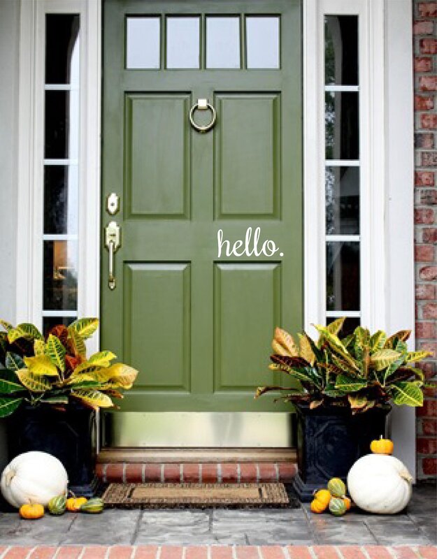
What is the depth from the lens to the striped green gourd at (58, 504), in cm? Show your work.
Opposite edges: (57, 496), (57, 515)
Actual size parallel to the image plane ≈ 7.6 cm
Size in pixels = 515 − 496 = 19 px
Focal length ≈ 810 px
Depth = focal length × actual size / size in pixels = 810 × 7.6 / 19 = 324.0 cm
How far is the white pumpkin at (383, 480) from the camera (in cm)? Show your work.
Opposite edges: (347, 483), (412, 483)
Actual size parallel to the image plane ≈ 26.2 cm
Size in pixels = 412 − 347 = 65 px
Depth = focal length × actual size / size in pixels = 810 × 26.2 / 65 = 326.5 cm
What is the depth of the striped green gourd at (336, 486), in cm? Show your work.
Opposite edges: (337, 477), (337, 497)
Actual size parallel to the image plane ≈ 7.9 cm
Size in pixels = 497 − 477 = 20 px
Depth = focal length × actual size / size in pixels = 810 × 7.9 / 20 = 319.9 cm
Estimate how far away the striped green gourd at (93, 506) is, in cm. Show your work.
Opposite edges: (81, 506), (104, 506)
Actual size parallel to the image plane ≈ 9.3 cm
Size in pixels = 104 − 81 = 23 px
Depth = focal length × actual size / size in pixels = 810 × 9.3 / 23 = 327.5 cm
